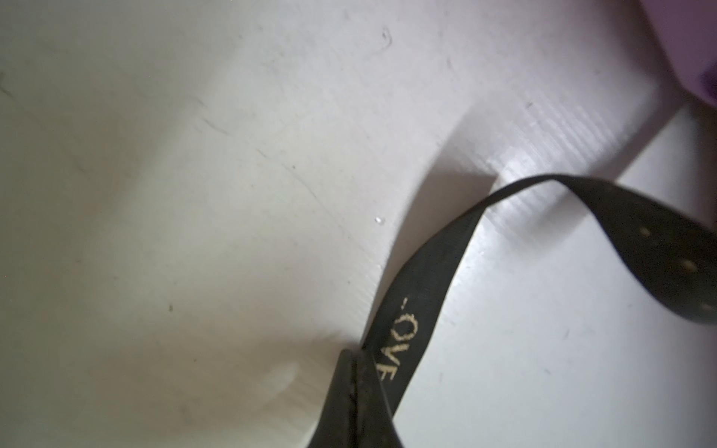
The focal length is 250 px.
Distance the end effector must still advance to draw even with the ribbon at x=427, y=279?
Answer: about 0.4 in
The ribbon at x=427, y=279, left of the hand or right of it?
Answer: right
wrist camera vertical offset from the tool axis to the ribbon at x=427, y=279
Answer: 1.2 in up
